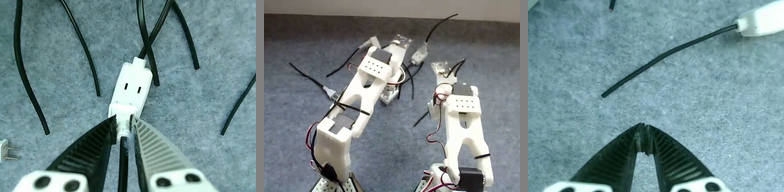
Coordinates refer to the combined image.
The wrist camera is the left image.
**Question:** camera to pixel <160, 63> distance pls
Use centimetres. Number only.
**Answer:** 17.2

**Question:** Give me the range from the camera to the small white plug located at <120, 113>. Use centimetres. Number only.
**Answer:** 14.9

**Question:** Compared to the white outlet block located at <132, 82>, how much farther from the lens is the loose two-prong plug located at <4, 151> (centimetres)? Number only.
**Answer:** 3.8

**Question:** Is pixel <155, 115> in excess of 30 cm from the lens?
**Answer:** No

**Question:** Tell me the distance from the viewpoint to pixel <83, 129>. Use centimetres. Number only.
**Answer:** 19.3

